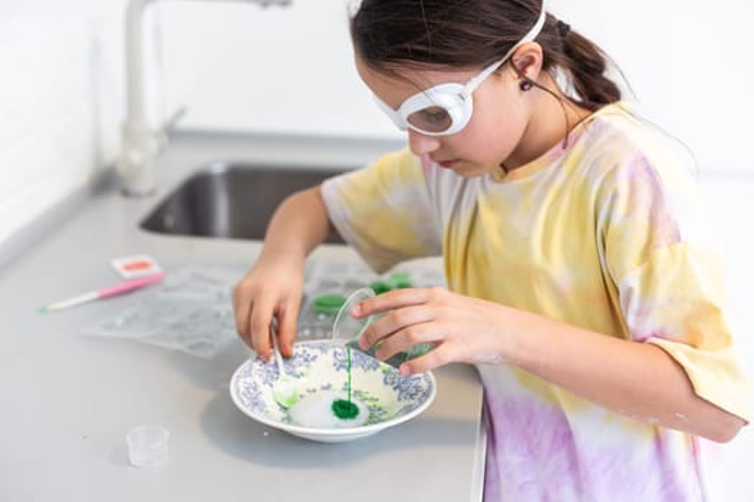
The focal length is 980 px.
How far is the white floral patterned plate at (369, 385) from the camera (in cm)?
108.8
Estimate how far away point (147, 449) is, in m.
0.95
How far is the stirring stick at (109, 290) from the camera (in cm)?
133.4
